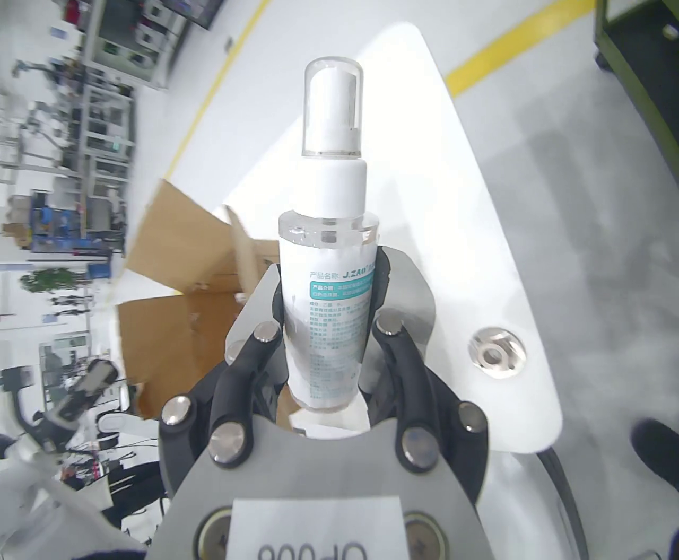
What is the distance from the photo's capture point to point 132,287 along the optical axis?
4.22 m

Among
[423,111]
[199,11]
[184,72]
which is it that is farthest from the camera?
[184,72]

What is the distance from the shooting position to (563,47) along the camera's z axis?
0.63 metres

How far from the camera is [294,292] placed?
9.8cm

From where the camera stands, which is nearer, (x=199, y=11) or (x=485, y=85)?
(x=485, y=85)

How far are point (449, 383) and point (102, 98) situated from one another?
5.87 meters

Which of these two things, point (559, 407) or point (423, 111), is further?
point (423, 111)

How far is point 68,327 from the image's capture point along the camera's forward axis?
4.95 metres

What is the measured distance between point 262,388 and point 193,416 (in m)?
0.02

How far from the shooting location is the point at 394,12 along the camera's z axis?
0.98 metres

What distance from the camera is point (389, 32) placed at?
1.158 feet

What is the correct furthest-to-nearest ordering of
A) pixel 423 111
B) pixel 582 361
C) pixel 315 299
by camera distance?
pixel 582 361
pixel 423 111
pixel 315 299

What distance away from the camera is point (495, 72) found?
2.490 ft

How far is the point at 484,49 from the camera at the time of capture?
77.5 cm

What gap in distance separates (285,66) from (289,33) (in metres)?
0.19

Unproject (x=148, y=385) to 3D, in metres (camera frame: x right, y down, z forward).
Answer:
(-0.321, 0.204, 0.446)

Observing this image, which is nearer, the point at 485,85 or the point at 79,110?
the point at 485,85

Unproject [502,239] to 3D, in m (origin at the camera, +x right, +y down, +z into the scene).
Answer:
(0.194, -0.035, 0.274)

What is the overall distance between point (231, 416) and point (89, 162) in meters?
5.78

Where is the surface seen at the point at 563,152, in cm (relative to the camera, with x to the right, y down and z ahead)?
(66.6, -33.4, 65.7)

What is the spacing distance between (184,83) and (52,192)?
3.58 metres

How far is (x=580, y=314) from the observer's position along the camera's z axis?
0.65 metres

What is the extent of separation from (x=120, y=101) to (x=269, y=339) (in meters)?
5.86
